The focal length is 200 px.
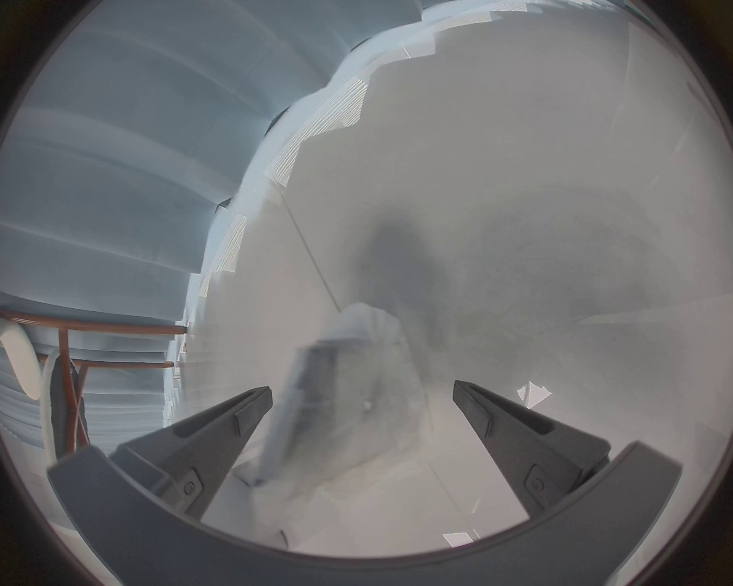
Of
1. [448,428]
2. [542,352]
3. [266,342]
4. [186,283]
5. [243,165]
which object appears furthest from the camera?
[186,283]

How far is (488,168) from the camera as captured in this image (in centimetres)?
10.6

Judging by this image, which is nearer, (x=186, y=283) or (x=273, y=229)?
(x=273, y=229)

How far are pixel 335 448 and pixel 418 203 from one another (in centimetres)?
20.7

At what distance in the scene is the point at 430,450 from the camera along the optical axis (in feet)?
0.334

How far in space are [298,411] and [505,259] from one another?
207mm

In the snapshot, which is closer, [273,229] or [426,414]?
[426,414]

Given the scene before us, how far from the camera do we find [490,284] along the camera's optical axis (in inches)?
3.93

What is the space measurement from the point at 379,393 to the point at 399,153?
0.192 m

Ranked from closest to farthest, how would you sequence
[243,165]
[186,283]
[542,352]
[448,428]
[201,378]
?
[542,352] → [448,428] → [243,165] → [201,378] → [186,283]

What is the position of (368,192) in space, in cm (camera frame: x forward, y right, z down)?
(16.2, 0.2, -8.8)

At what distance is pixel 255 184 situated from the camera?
0.902 ft

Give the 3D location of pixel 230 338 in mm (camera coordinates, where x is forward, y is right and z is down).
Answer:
(259, -203, 67)

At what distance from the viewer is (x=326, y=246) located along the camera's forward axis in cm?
17.3

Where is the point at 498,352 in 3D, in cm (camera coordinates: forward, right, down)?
(9.2, 7.2, 3.2)

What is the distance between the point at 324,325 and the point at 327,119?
0.254 meters

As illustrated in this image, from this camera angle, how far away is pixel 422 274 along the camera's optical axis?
0.125 meters

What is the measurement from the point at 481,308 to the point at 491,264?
0.026m

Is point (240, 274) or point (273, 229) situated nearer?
point (273, 229)

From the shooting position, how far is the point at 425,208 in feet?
0.430

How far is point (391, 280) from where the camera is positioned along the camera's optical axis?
135mm

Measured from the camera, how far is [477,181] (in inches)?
4.34

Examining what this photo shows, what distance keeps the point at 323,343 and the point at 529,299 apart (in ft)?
0.478
